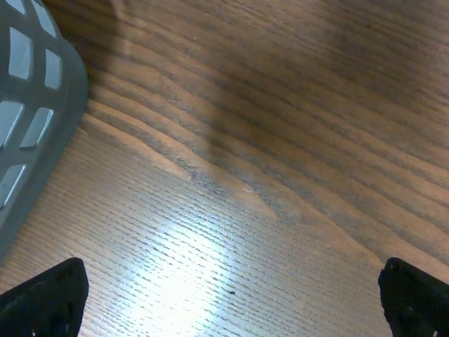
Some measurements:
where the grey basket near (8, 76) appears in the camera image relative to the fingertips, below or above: above
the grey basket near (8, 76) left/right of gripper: left
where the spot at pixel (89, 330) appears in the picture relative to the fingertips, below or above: below
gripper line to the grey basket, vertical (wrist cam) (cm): up: 5.3
